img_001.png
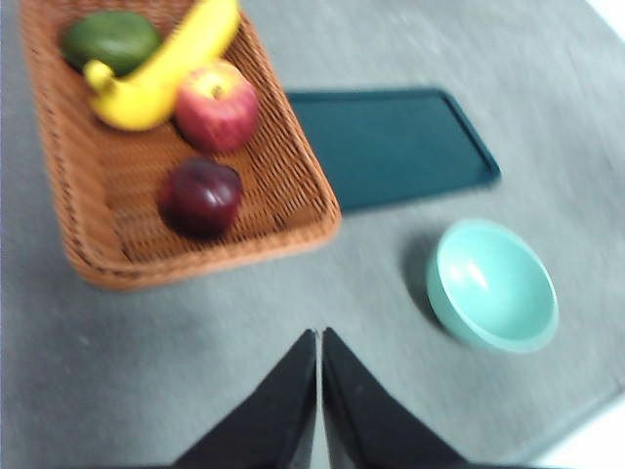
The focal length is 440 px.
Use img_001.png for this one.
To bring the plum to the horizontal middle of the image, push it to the right.
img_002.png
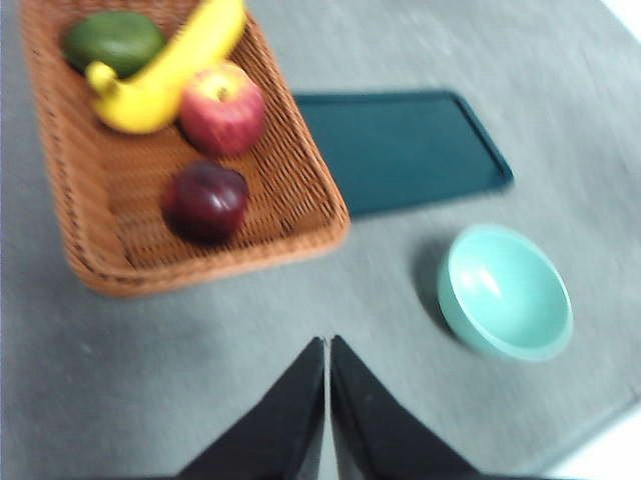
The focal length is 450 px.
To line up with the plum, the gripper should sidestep left.
